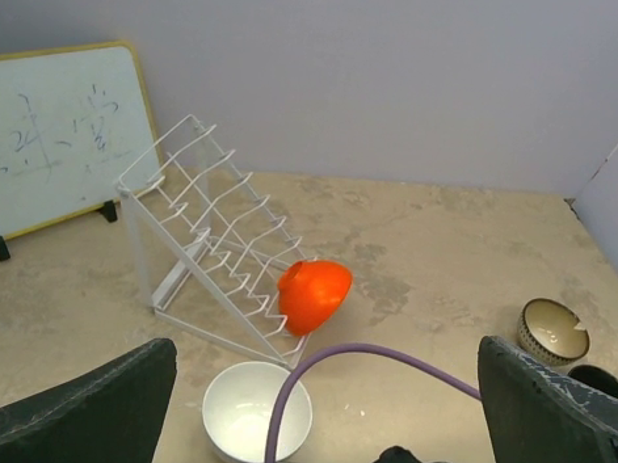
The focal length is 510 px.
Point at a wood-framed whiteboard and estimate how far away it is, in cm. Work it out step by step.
Pixel: (34, 131)
Endpoints: (28, 53), (47, 225)
Size in the image = sqrt((47 - 28)^2 + (225 - 53)^2) = 173 px
Real size: about 21.6 cm
Depth = focal length * real size / size in the image = 510 * 21.6 / 173 = 63.7 cm
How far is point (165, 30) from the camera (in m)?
0.708
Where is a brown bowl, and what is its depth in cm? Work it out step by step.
Pixel: (553, 335)
Endpoints: (521, 313), (584, 354)
Size in the image = sqrt((584 - 521)^2 + (354 - 313)^2) = 75 px
Real size: about 11.0 cm
Depth = focal length * real size / size in the image = 510 * 11.0 / 75 = 74.8 cm
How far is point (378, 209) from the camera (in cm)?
94.0
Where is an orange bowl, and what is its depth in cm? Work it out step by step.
Pixel: (314, 289)
Endpoints: (286, 315), (337, 264)
Size in the image = sqrt((337 - 286)^2 + (315 - 264)^2) = 72 px
Real size: about 9.0 cm
Depth = focal length * real size / size in the image = 510 * 9.0 / 72 = 63.8 cm
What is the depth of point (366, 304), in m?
0.776
